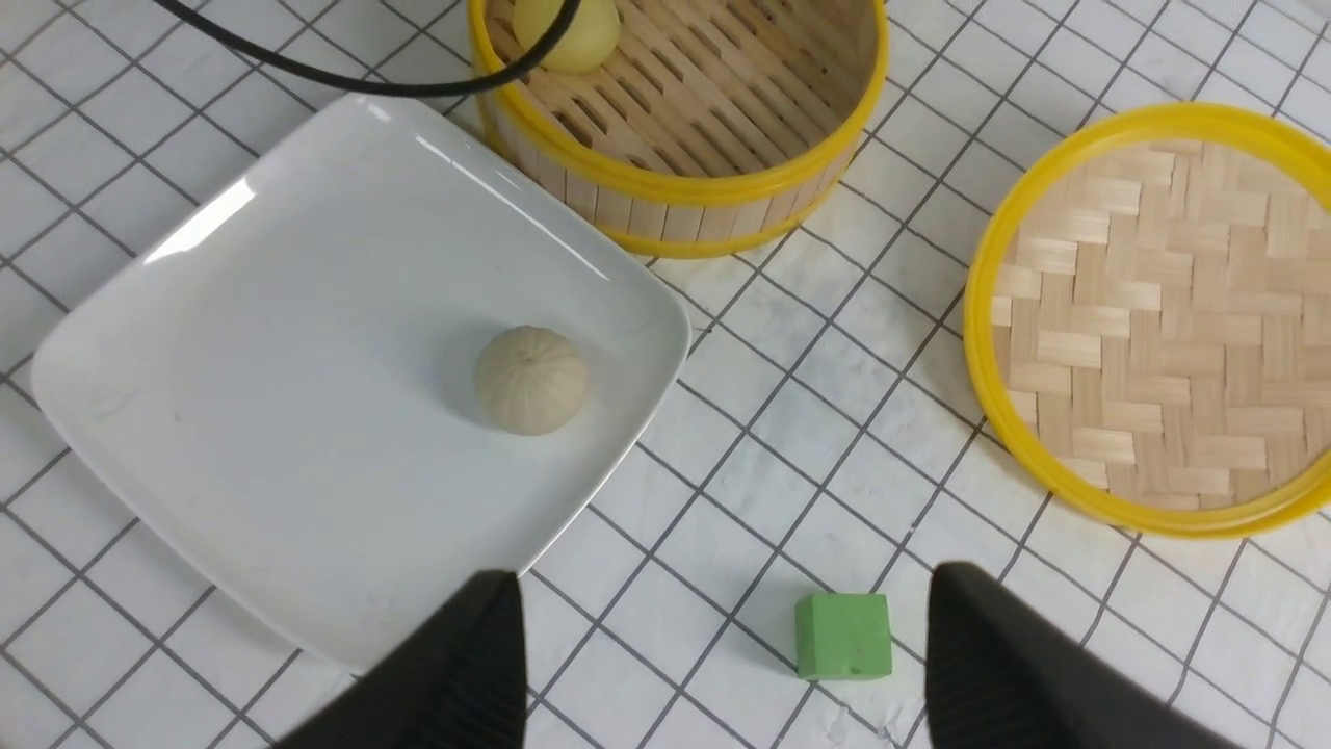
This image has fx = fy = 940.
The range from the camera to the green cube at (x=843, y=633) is 41.0 centimeters.
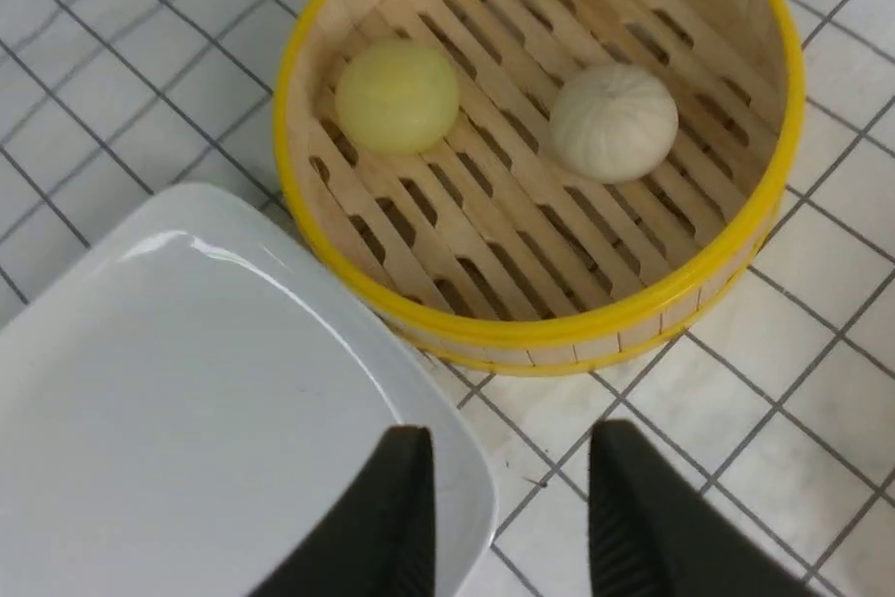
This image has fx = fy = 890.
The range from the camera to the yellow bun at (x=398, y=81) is 38.9 centimeters.
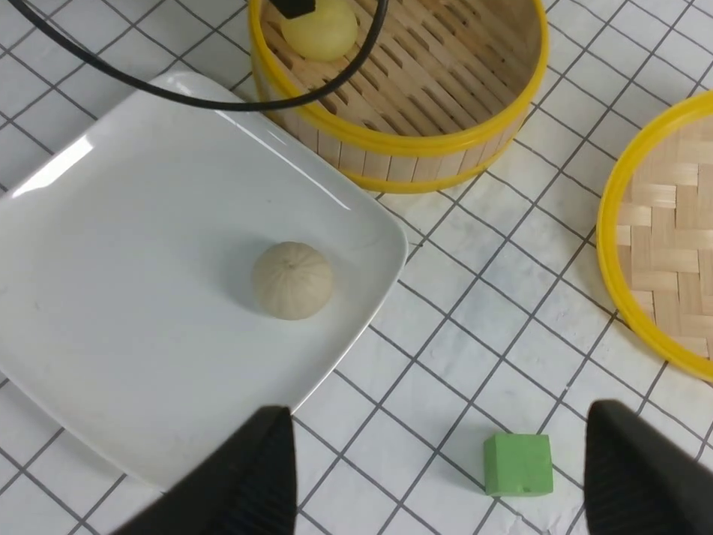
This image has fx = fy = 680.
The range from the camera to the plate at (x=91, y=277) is 45.5 centimeters.
